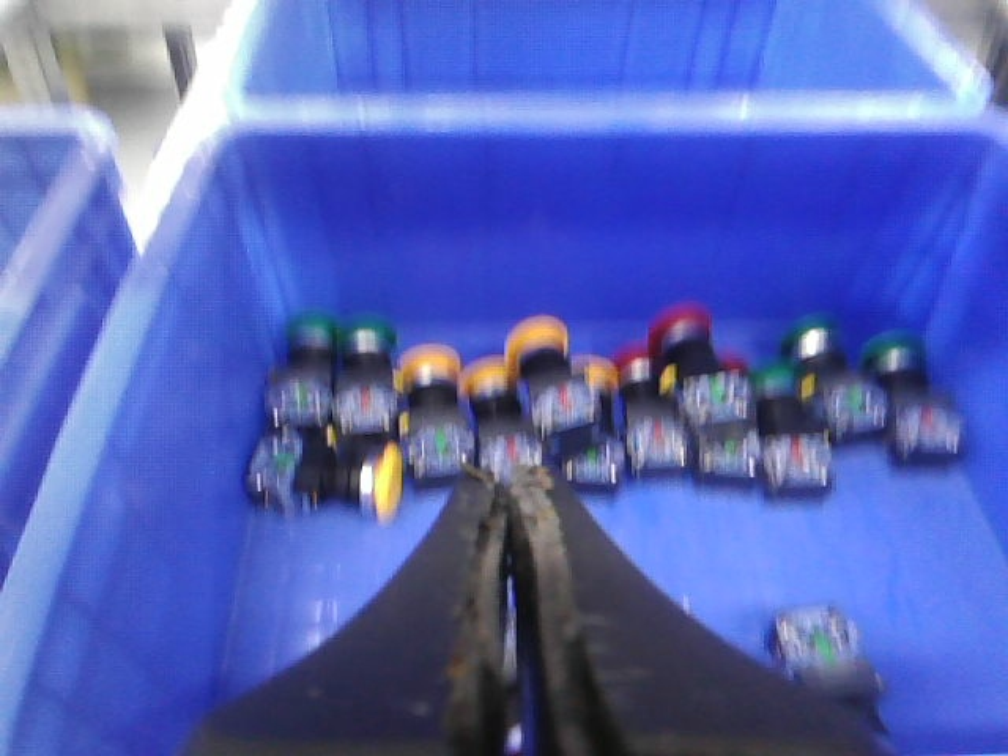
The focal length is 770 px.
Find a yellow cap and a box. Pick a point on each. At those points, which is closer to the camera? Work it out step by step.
Yellow cap: pixel (544, 331), depth: about 44.3 cm
Box: pixel (317, 54), depth: about 59.8 cm
Depths: 44.3 < 59.8
Answer: yellow cap
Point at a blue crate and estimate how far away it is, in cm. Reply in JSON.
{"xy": [65, 235], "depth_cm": 33.3}
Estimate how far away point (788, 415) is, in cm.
43.8
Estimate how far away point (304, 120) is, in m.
0.392
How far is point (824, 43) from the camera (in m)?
0.586
